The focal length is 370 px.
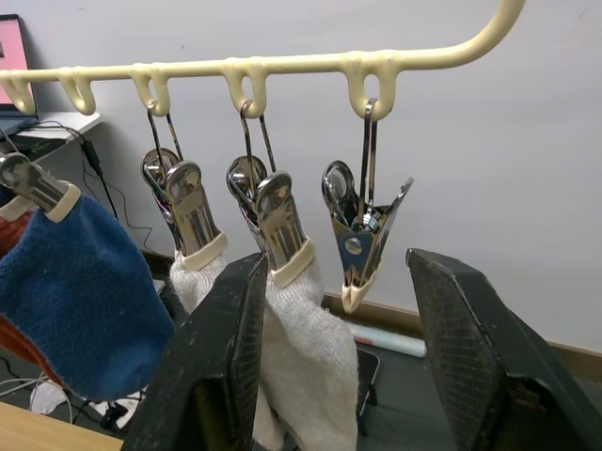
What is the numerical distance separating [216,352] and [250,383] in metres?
0.014

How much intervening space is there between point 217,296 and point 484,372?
52 millimetres

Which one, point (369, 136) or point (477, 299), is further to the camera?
point (369, 136)

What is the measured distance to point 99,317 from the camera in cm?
22.6

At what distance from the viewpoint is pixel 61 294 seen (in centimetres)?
20.5

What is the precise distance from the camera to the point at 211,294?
0.257 feet

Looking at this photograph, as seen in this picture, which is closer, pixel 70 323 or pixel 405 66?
pixel 405 66

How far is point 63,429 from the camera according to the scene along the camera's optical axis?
11.35 inches

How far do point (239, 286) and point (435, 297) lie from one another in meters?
0.045

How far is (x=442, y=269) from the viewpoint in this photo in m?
0.083

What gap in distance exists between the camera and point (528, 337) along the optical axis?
0.210 feet

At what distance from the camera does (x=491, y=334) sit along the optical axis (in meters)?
0.064

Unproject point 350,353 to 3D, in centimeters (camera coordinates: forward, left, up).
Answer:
(18.3, -2.4, -6.6)

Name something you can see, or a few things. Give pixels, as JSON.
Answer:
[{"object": "empty end clip", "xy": [357, 246]}]

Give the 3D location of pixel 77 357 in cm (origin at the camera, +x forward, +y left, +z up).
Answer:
(22.2, 13.8, -8.3)

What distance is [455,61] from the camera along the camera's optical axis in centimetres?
11.7

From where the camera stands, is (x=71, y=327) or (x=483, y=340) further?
(x=71, y=327)

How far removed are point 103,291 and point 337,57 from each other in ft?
0.634
